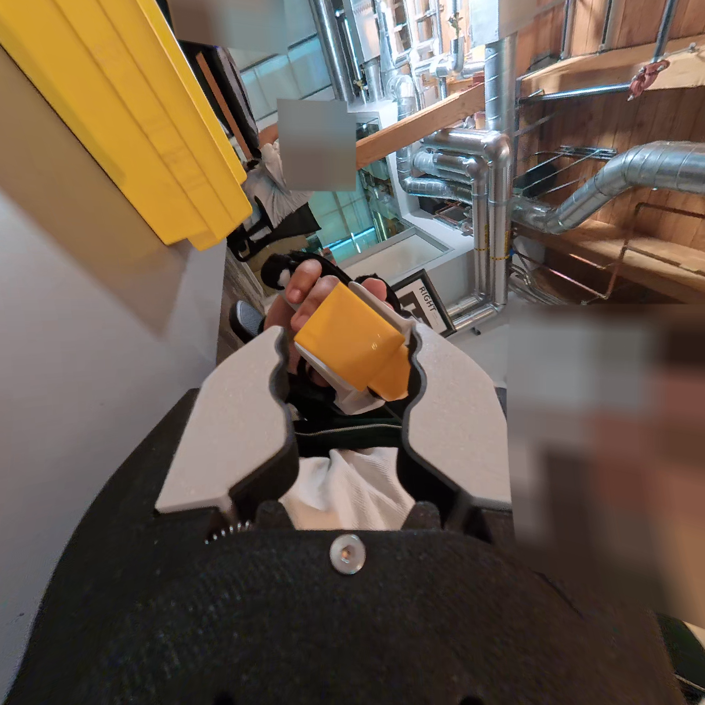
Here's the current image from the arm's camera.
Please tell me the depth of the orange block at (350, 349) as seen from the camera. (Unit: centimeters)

It's about 12.8 centimeters away.

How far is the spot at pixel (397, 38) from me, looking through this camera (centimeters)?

I'd say 351.3 centimeters.

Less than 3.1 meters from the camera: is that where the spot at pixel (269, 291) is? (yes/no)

No

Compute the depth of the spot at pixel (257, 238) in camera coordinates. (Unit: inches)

It's 81.9 inches away.

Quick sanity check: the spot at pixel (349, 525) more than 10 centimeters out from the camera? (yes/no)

Yes

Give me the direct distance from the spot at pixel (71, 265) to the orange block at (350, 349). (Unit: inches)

They're about 7.3 inches apart.

